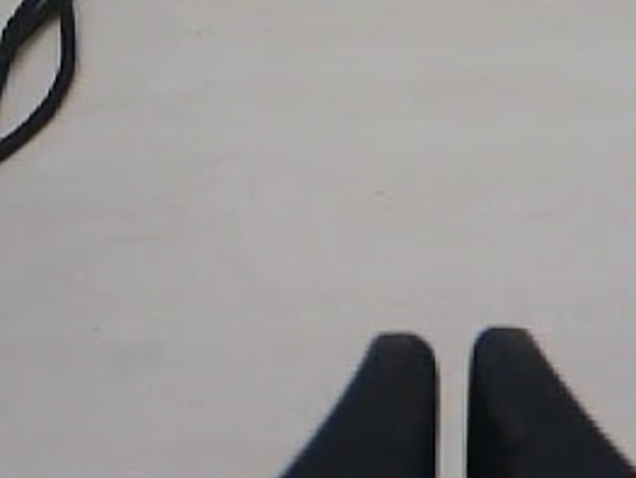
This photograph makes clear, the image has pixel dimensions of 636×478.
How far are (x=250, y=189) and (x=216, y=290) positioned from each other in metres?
0.058

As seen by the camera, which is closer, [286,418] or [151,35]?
[286,418]

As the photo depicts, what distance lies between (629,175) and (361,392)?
358mm

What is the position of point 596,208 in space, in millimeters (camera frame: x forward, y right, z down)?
(427, 101, -11)

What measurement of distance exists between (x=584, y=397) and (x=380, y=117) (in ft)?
0.565

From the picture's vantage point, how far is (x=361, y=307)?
401mm

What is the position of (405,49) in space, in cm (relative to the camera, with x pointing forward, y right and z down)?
(53.0, 3.9, -8.5)

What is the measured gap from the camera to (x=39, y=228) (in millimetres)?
458

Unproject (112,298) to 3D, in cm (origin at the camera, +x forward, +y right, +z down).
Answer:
(42.1, -7.0, 2.0)

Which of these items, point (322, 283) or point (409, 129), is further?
point (409, 129)

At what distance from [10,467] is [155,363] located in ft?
0.174

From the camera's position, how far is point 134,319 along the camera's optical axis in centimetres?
41.1

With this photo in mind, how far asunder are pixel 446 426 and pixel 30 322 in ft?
0.498

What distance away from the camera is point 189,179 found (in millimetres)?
470

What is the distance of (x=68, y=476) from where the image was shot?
1.186 ft

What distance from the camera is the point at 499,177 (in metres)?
0.448

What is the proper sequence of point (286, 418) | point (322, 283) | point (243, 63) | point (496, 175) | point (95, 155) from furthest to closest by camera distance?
point (243, 63) > point (95, 155) > point (496, 175) > point (322, 283) > point (286, 418)

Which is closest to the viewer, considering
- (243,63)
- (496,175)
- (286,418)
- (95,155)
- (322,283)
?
(286,418)

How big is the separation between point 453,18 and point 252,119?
11.5 centimetres

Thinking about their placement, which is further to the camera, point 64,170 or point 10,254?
point 64,170

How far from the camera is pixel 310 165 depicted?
46.9cm

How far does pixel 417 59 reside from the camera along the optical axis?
522mm

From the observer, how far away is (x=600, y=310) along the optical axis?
0.386 metres
